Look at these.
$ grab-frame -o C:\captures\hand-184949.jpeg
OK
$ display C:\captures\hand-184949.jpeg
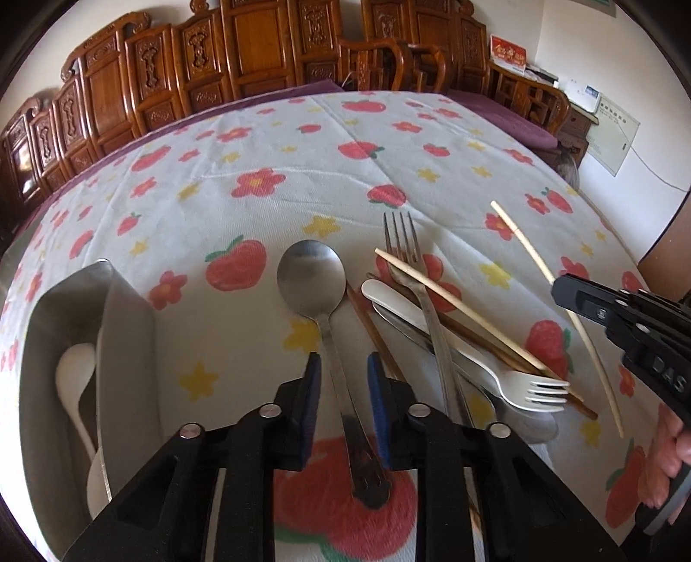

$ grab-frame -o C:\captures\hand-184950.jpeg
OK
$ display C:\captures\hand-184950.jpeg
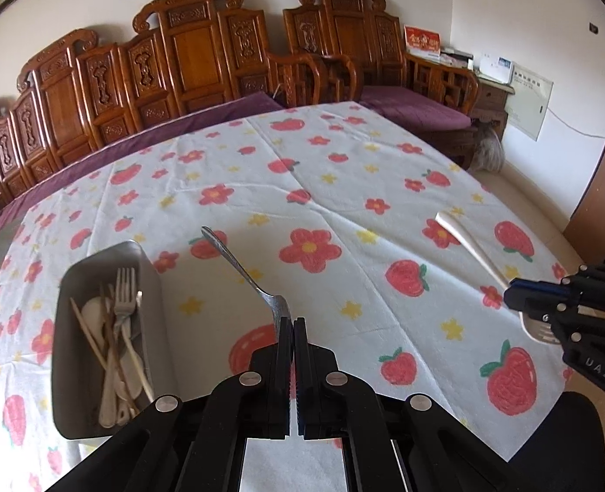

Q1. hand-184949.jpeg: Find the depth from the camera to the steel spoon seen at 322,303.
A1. Estimated at 16.6 centimetres.

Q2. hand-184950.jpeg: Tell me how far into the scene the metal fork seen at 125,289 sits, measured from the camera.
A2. The depth is 25.7 centimetres.

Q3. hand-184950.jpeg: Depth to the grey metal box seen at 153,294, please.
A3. It's about 24.7 centimetres away.

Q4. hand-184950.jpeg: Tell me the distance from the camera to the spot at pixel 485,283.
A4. Around 27.2 centimetres.

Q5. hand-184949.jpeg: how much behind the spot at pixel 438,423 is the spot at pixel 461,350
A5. 7.6 centimetres behind.

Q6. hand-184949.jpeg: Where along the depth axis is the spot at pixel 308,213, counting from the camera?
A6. I'd estimate 21.7 centimetres.

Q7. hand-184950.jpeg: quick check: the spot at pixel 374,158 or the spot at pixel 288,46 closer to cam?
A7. That's the spot at pixel 374,158.

